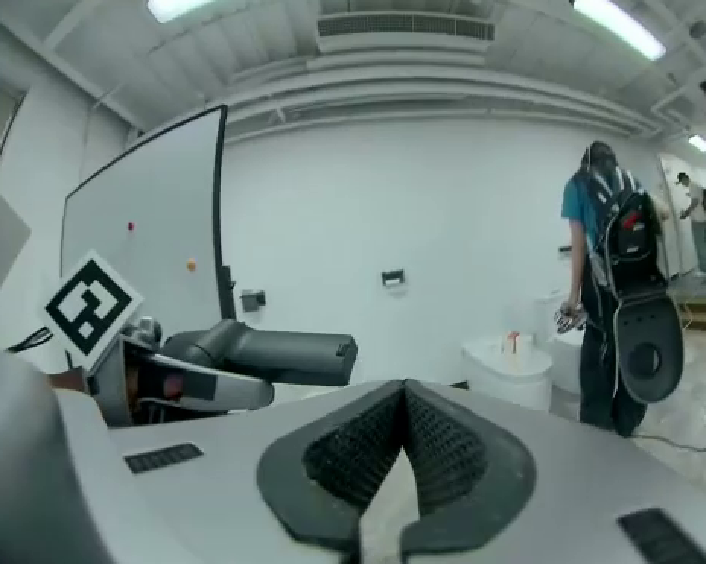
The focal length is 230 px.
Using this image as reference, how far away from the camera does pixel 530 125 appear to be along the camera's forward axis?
1.647 m

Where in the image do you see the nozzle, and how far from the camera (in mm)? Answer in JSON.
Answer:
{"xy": [254, 358], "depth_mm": 218}

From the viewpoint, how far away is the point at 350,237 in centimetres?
185.2

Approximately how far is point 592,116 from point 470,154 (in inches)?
75.50

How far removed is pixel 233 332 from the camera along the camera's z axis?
24.1 cm

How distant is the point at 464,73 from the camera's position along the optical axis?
1.251 metres

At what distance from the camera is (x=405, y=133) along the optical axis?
5.888ft

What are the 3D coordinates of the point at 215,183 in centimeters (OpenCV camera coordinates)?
(-44.5, -29.8, 66.7)

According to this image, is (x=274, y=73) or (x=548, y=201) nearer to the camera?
(x=274, y=73)

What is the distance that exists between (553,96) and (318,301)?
2.978 metres

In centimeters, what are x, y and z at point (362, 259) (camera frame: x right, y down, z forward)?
(7.6, -18.1, 184.2)

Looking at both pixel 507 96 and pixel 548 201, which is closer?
pixel 507 96

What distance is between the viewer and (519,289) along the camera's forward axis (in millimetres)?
1695

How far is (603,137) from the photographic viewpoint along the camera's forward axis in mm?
1509

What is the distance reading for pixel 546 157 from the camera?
5.358 ft

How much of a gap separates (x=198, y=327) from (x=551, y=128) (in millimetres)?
3327

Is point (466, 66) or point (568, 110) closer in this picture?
point (466, 66)

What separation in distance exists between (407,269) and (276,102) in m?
1.726
